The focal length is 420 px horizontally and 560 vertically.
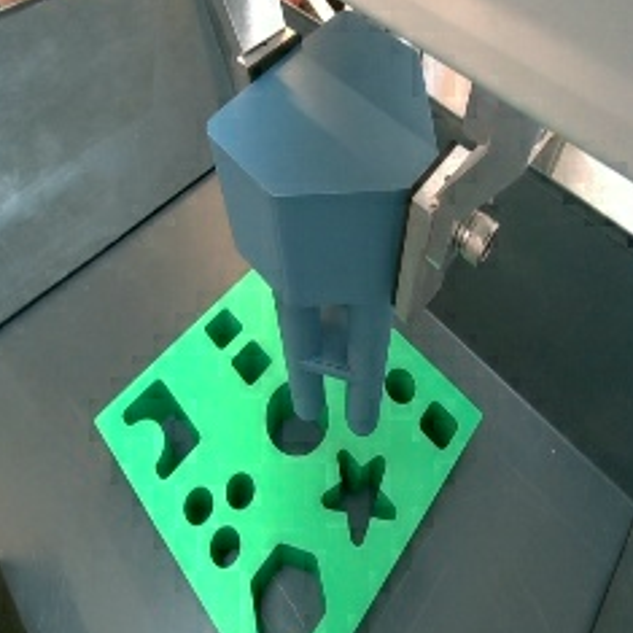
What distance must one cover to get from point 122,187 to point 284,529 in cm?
36.3

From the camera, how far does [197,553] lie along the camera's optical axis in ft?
0.99

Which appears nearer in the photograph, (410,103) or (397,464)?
(410,103)

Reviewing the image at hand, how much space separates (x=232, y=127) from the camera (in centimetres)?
13.7

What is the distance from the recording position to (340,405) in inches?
13.93

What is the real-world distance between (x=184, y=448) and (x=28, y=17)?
35.9cm

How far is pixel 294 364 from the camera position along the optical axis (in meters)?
0.20

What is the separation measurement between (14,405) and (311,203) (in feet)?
1.34

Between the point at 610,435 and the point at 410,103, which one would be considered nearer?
the point at 410,103

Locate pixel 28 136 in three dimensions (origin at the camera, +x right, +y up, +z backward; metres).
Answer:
(-0.299, 0.141, -0.432)

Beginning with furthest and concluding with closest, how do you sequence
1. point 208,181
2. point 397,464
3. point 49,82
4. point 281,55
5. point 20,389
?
point 208,181 > point 49,82 > point 20,389 > point 397,464 > point 281,55

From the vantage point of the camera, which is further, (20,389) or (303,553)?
(20,389)

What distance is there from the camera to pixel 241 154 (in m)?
0.13

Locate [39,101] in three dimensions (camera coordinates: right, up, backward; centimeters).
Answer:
(-28.9, 16.9, -43.4)

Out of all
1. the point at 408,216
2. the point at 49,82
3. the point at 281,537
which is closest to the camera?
the point at 408,216

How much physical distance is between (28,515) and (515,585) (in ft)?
1.35

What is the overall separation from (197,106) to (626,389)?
1.697 ft

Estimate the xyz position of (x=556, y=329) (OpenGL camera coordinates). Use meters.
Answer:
(0.208, -0.009, -0.361)

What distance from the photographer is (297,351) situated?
0.648 feet

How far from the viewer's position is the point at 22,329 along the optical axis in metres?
0.44

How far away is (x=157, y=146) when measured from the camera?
1.692 feet

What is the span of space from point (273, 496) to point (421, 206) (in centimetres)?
24.8

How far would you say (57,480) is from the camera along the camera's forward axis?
370mm
